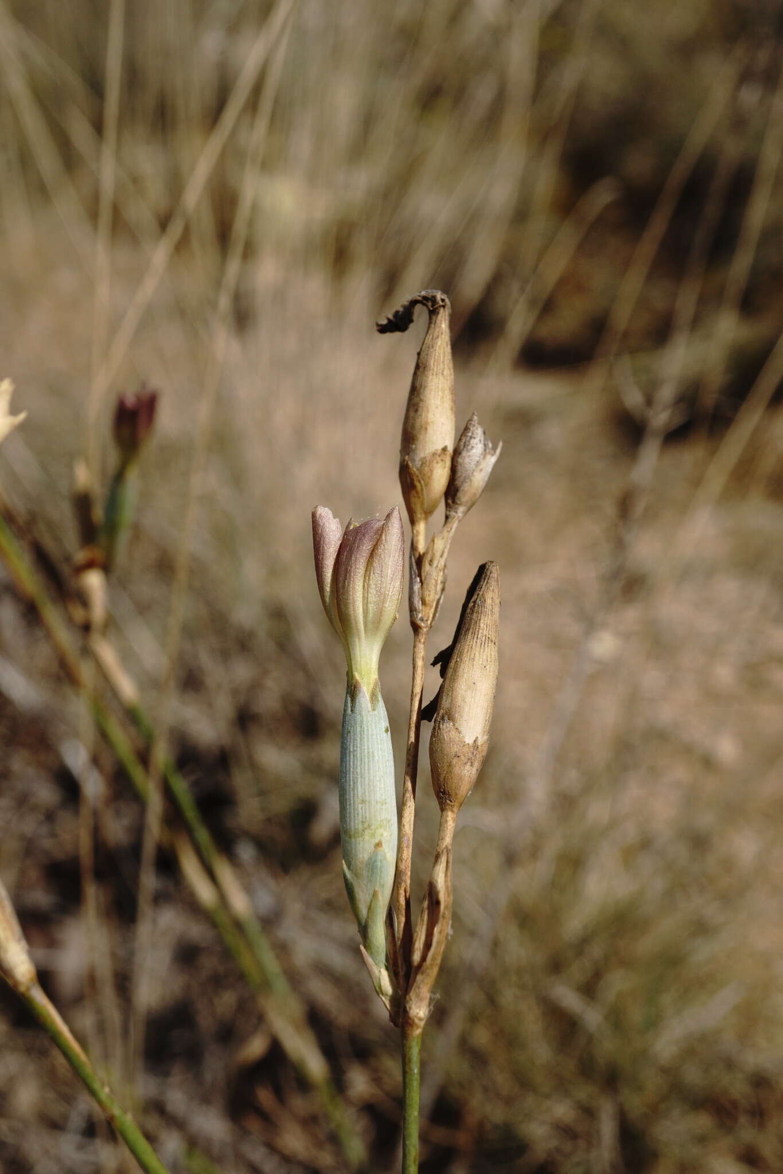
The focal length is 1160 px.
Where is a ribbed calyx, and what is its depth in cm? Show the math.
Location: (367, 817)
Opposite edges: (361, 686), (380, 967)
Span in pixels = √((380 - 361)² + (967 - 686)²) = 282 px
Real span ≈ 2.6 cm
Depth = focal length × real span / span in pixels = 1160 × 2.6 / 282 = 10.7 cm
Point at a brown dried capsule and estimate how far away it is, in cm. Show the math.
Location: (467, 694)
Opposite edges: (446, 809), (489, 563)
Span in pixels = √((489 - 446)² + (809 - 563)²) = 250 px
Real span ≈ 2.2 cm
Depth = focal length × real span / span in pixels = 1160 × 2.2 / 250 = 10.2 cm
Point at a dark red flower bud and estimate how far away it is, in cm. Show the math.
Location: (134, 422)
Opposite edges: (123, 459), (144, 384)
Span in pixels = √((144 - 123)² + (459 - 384)²) = 78 px
Real span ≈ 1.0 cm
Depth = focal length × real span / span in pixels = 1160 × 1.0 / 78 = 14.9 cm
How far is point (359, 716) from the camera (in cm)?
10.8
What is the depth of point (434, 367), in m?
0.101
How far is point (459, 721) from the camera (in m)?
0.102
